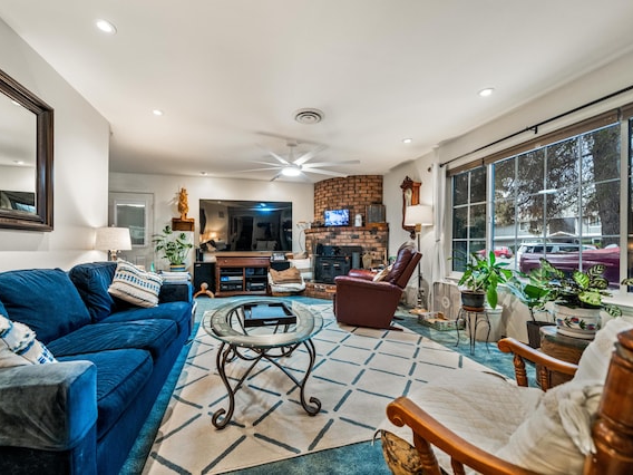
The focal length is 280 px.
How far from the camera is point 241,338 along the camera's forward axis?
1.63m

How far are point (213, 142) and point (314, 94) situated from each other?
1.79 metres

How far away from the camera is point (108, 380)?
4.03 ft

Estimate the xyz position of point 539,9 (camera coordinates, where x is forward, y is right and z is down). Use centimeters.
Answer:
(161, 126, -129)

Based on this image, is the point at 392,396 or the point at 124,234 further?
the point at 124,234

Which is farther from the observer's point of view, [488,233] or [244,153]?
[244,153]

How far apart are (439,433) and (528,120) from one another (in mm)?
3104

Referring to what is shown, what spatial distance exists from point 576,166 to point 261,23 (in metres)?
2.80

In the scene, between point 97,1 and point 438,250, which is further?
point 438,250

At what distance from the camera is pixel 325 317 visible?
3.78 metres

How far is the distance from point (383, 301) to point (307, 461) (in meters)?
2.11

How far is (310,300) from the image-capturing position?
4.96 metres

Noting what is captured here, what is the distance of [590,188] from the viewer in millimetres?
2373

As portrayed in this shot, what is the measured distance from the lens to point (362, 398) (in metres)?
1.88

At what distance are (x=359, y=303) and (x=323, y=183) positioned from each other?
317cm

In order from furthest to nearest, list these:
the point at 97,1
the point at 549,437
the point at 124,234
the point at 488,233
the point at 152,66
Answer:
1. the point at 488,233
2. the point at 124,234
3. the point at 152,66
4. the point at 97,1
5. the point at 549,437

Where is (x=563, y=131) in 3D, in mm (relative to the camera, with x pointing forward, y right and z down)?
(2458, 2127, -915)

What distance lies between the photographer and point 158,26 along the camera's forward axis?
1.74 meters

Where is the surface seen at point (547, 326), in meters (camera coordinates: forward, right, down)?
(2.27, 1.84, 0.71)

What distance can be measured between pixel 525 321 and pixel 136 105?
4.32m

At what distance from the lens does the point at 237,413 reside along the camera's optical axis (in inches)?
66.5

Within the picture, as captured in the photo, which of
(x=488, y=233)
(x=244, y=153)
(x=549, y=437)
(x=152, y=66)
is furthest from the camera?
(x=244, y=153)

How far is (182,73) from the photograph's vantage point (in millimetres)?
2213
